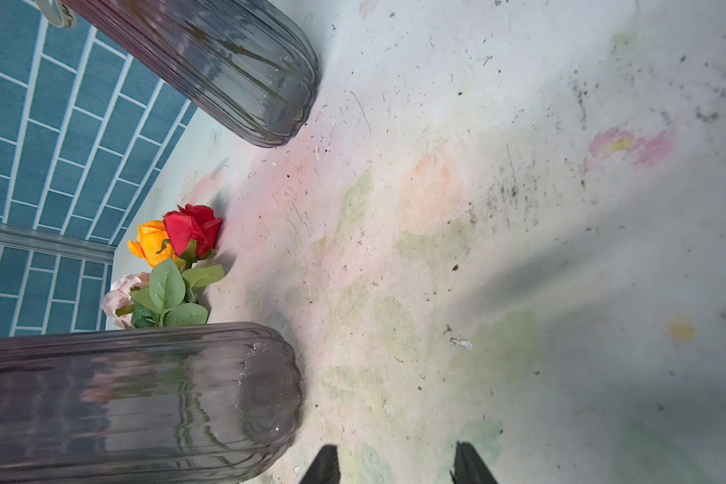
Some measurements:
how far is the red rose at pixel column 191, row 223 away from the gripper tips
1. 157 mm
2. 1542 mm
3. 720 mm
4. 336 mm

4

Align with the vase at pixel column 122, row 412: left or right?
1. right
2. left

2

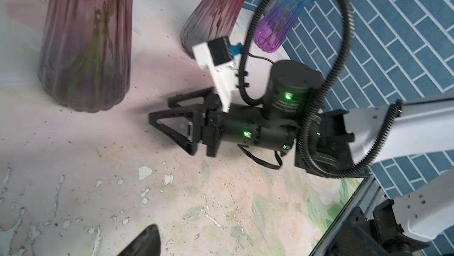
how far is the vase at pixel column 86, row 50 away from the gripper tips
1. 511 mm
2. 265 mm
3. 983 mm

2

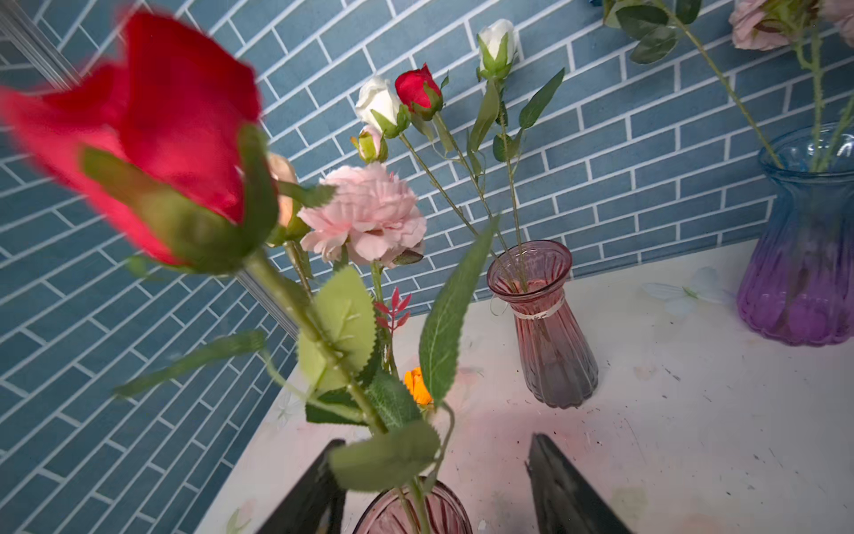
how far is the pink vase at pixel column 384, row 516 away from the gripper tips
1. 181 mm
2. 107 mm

1

